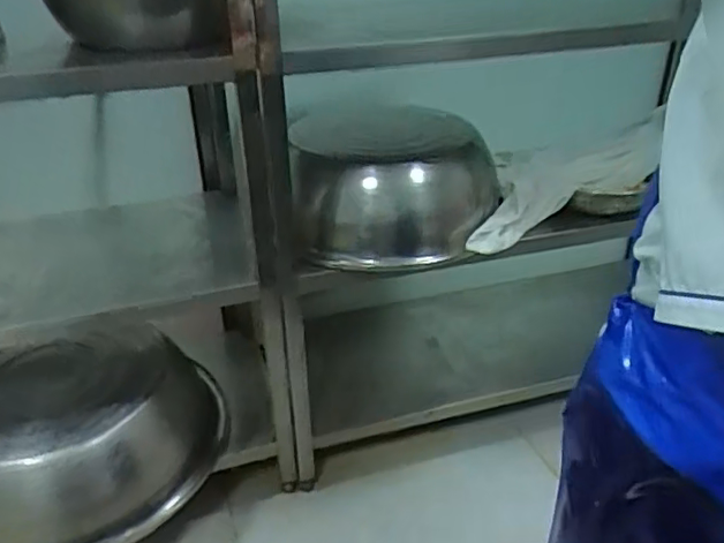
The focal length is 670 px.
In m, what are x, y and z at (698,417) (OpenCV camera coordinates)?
(0.296, 0.129, 0.577)

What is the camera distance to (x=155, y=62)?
3.644ft

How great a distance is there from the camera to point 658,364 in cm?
58.9

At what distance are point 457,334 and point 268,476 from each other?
0.66m

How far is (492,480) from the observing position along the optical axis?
1686mm

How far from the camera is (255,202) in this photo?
1.47m

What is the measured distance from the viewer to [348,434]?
1641mm

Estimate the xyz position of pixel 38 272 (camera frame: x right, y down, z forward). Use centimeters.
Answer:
(-64.9, 0.3, 135.5)

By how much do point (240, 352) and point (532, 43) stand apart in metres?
1.11

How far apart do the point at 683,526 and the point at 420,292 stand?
145.8cm

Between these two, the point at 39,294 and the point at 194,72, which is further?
the point at 39,294

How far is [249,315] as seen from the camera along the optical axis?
1.85m

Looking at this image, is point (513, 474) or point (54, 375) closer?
point (54, 375)

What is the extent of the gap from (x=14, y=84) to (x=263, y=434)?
3.364ft

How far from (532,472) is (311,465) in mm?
562

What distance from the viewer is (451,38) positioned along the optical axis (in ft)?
4.01

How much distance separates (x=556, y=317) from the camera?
1.88 metres

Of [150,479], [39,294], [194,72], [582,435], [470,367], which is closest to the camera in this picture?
[582,435]

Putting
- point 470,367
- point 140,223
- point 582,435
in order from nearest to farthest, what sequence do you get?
1. point 582,435
2. point 140,223
3. point 470,367

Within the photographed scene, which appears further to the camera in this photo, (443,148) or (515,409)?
(515,409)

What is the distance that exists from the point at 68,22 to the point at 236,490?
3.565 ft

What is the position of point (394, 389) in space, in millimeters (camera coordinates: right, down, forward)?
(93, 333, 1879)

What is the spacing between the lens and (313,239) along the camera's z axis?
60.82 inches
